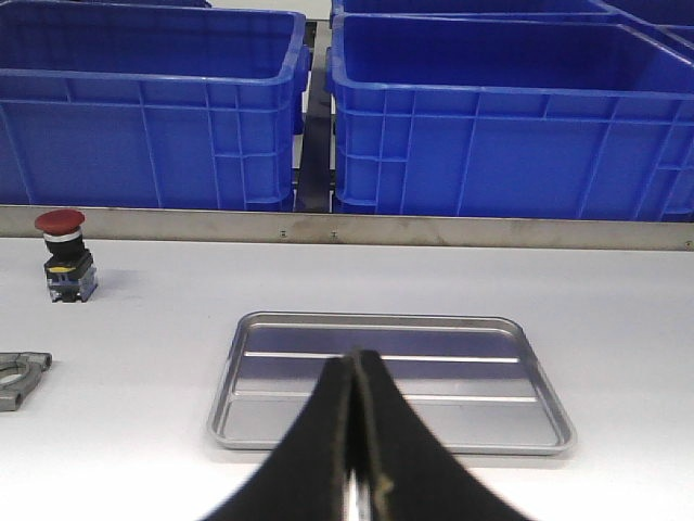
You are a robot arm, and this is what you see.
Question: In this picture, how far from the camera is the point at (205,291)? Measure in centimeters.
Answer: The range from the camera to the point at (205,291) is 49.8 centimetres.

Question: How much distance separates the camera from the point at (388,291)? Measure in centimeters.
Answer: The camera depth at the point at (388,291) is 50.7 centimetres.

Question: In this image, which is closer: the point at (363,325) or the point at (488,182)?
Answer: When the point at (363,325) and the point at (488,182) are compared by distance to the camera, the closer is the point at (363,325).

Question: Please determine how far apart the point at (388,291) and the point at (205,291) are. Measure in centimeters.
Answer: The Euclidean distance from the point at (388,291) to the point at (205,291) measures 17.3 centimetres.

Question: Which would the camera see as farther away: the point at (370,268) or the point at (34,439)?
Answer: From the camera's viewpoint, the farther of the point at (370,268) and the point at (34,439) is the point at (370,268).

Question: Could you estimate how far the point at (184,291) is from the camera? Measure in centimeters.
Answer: The distance between the lens and the point at (184,291) is 49.9 centimetres.

